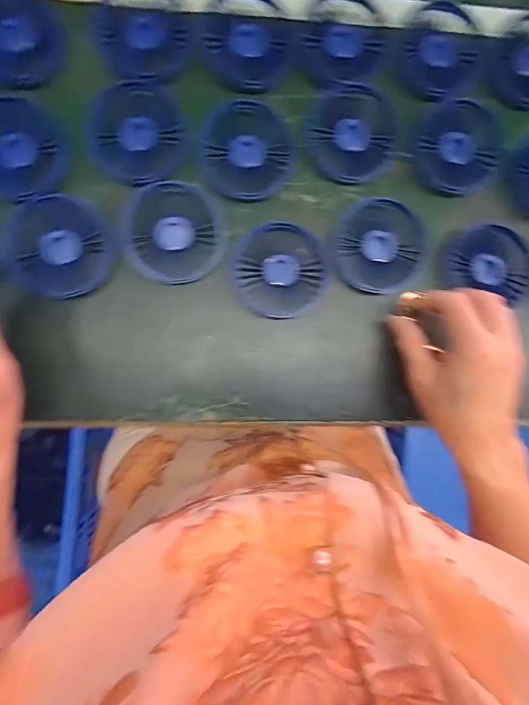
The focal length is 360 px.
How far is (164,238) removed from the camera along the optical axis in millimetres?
325

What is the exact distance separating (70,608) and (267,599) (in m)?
0.107

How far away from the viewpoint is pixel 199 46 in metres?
0.333

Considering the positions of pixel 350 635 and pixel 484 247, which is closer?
pixel 350 635

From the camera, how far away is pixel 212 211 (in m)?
0.331

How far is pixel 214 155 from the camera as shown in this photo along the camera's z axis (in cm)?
33.2

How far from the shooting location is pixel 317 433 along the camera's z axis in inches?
17.26

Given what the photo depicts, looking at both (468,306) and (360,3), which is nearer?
(468,306)

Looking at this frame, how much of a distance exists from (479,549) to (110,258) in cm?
35.5

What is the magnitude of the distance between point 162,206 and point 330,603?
324 millimetres

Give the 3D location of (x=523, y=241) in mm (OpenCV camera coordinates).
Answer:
(253, -109, 350)

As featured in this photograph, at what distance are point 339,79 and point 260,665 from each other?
450mm

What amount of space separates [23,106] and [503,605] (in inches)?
20.01

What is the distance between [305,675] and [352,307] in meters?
0.272

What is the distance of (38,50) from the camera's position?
32.7 cm

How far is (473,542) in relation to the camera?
0.228m

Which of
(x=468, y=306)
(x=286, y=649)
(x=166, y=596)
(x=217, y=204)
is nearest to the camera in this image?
(x=286, y=649)

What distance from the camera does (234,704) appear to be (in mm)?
143

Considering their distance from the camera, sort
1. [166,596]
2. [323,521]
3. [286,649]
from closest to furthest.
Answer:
[286,649], [166,596], [323,521]

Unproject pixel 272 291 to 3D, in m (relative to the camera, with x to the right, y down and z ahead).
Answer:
(0.008, -0.056, 0.333)

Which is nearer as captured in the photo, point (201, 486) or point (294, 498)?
point (294, 498)

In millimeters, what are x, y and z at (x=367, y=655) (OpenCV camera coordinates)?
(46, 136, 161)

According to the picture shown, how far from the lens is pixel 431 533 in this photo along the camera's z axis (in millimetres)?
216
